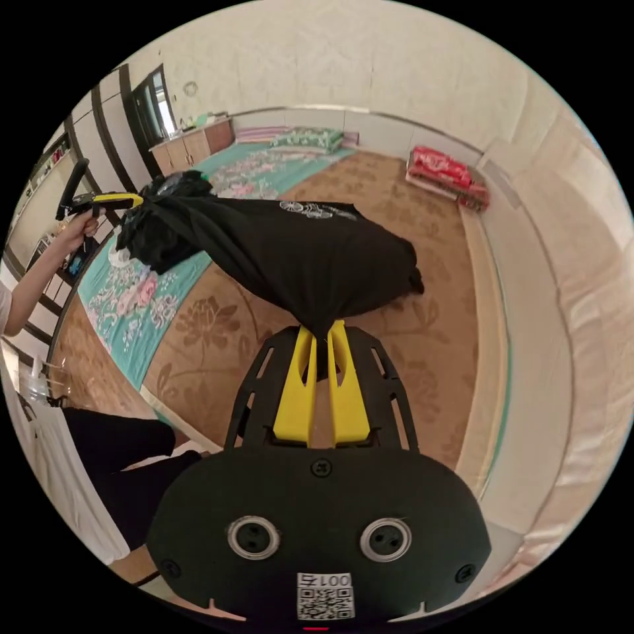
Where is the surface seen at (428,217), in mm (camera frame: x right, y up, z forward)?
(472, 450, 634)

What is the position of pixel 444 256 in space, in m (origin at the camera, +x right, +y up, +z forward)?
(0.439, 0.232, 0.536)

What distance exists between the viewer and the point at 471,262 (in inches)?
21.02

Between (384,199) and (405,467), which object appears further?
(384,199)

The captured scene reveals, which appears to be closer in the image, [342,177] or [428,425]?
[428,425]

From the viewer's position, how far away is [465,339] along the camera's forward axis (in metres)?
0.409

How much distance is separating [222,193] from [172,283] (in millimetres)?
545

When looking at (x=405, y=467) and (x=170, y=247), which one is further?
(x=170, y=247)

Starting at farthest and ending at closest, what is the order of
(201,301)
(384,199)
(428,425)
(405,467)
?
(384,199) → (201,301) → (428,425) → (405,467)

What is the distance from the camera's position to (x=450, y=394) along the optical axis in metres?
0.354

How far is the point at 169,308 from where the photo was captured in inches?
17.37

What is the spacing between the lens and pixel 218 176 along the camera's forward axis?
81.7 cm

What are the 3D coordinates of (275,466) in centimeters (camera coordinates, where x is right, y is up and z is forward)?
(-1.3, -4.2, 4.4)

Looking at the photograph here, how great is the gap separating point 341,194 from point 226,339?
724mm

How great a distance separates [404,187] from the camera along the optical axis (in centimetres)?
74.1

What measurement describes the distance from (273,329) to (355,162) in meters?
1.155

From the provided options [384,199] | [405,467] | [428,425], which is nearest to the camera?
[405,467]

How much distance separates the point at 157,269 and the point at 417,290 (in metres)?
0.829

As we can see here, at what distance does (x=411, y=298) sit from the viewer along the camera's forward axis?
1.515 ft

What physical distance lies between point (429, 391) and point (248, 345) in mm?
430

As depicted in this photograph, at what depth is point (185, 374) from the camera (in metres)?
0.375

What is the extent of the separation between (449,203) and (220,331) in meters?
1.191

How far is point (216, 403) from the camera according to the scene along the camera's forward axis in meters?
0.354
